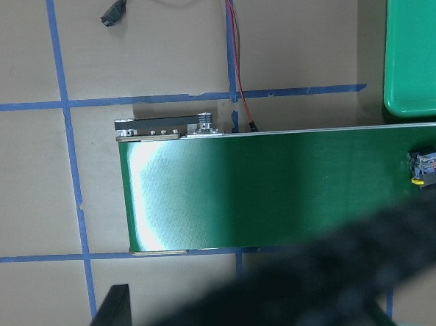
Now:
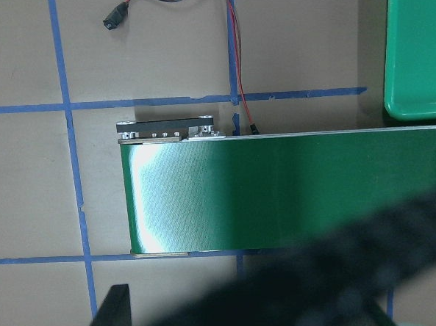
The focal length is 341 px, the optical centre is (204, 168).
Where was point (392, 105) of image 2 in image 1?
[392, 102]
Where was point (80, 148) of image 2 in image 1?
[78, 146]
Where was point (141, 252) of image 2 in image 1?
[140, 250]
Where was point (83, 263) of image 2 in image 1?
[82, 261]
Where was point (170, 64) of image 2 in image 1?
[169, 62]
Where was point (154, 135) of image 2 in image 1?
[152, 133]
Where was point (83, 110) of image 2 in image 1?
[81, 108]
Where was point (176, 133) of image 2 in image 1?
[175, 131]
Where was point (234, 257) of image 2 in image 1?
[233, 255]
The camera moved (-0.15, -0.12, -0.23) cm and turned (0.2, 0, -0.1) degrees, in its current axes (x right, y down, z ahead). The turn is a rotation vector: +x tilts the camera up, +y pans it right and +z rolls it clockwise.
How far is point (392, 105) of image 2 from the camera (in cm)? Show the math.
In image 1: (392, 102)
Lens distortion: small
With the camera's turn undone = (392, 102) rotated by (-0.2, 0, 0.1) degrees = (392, 104)
Disparity in y = 104 - 105 = -1 px, too small to triangulate
Depth by eye ~ 45.7 cm
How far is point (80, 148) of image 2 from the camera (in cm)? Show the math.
In image 1: (78, 146)
Lens distortion: small
With the camera's turn undone = (78, 146) rotated by (-0.2, 0, 0.1) degrees = (78, 147)
Disparity in x = 78 - 80 = -2 px, too small to triangulate
Depth by eye ~ 50.1 cm
